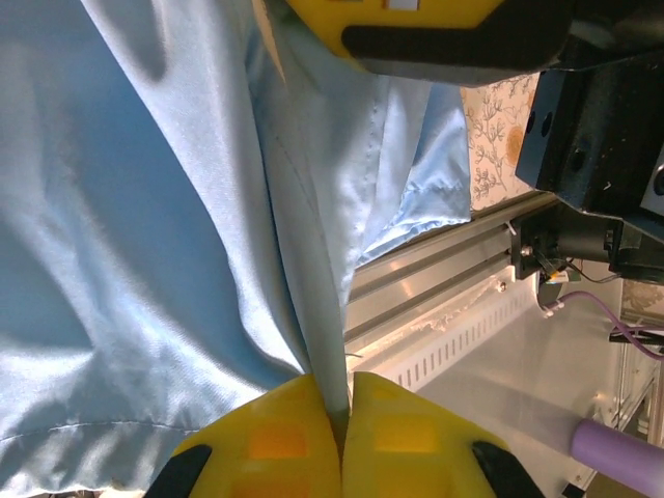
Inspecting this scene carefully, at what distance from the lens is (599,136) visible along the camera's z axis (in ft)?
0.29

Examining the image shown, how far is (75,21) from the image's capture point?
0.16 meters

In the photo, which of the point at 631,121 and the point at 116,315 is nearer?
the point at 631,121

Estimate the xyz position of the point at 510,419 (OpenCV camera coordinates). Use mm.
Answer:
(216, 210, 495)

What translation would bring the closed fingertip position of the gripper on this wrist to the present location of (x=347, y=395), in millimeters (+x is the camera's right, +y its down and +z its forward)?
(0, -6, -15)

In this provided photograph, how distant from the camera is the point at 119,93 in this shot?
0.577 feet

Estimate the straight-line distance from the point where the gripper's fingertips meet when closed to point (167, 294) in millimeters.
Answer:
129

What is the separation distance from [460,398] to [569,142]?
36.5 centimetres

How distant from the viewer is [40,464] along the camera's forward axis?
0.18 metres

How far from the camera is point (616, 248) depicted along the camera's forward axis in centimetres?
40.9

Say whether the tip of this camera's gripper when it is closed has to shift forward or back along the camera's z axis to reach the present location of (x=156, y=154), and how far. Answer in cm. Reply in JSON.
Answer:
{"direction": "forward", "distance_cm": 9.3}

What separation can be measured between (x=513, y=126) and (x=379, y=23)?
1.244 ft

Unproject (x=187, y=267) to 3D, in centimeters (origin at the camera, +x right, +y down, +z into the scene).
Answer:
(-7.3, 0.9, 19.7)

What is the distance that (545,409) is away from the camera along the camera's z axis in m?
0.56

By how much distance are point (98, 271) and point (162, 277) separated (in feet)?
0.09

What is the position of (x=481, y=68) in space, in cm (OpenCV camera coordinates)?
(2.4, -3.0, 6.6)

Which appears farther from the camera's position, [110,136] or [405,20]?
[110,136]

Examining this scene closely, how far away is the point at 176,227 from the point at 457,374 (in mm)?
313

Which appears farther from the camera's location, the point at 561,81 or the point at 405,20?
the point at 561,81

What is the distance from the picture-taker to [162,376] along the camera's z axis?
0.666 feet

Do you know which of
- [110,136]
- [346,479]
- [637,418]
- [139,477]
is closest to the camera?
[346,479]

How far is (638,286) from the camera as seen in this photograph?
0.72 meters

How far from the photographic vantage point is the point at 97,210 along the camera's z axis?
17.8 centimetres

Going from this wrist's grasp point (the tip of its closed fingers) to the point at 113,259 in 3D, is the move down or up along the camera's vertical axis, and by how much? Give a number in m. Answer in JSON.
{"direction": "up", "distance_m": 0.030}

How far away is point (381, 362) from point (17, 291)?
24.0 cm

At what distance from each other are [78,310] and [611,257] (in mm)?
470

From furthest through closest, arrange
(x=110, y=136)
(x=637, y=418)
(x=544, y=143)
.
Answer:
(x=637, y=418), (x=110, y=136), (x=544, y=143)
